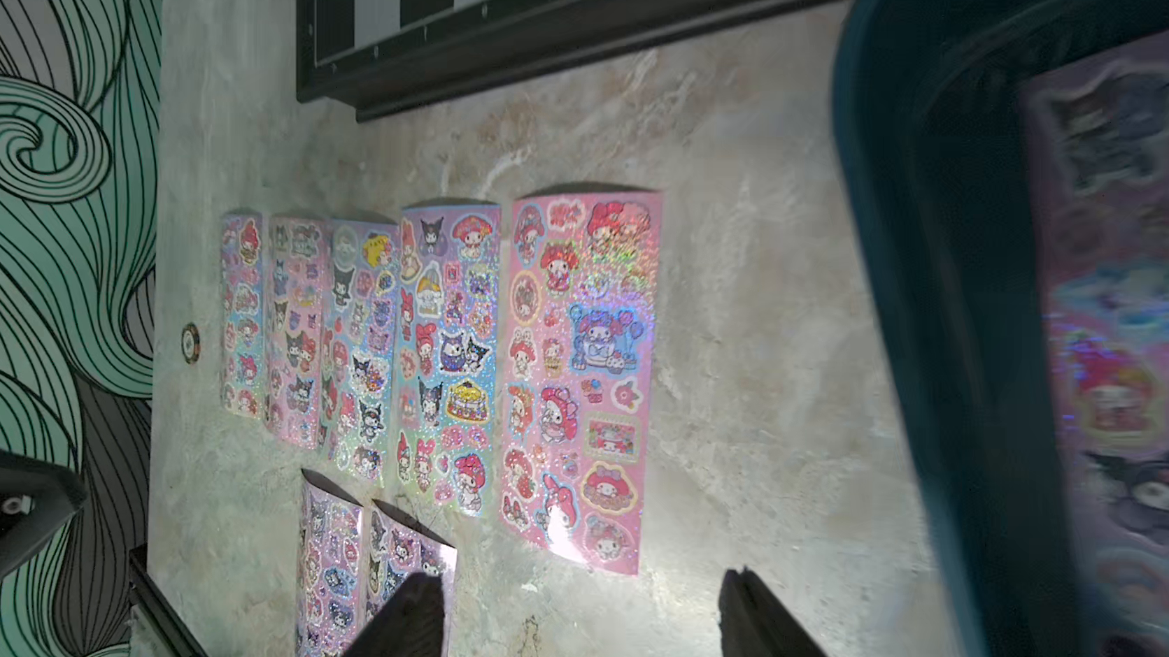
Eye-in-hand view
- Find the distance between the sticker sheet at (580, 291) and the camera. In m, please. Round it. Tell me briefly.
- The z-distance from the camera to the sticker sheet at (580, 291) is 0.23 m.
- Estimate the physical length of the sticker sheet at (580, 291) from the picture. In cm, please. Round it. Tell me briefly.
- End to end, the sticker sheet at (580, 291) spans about 18 cm.
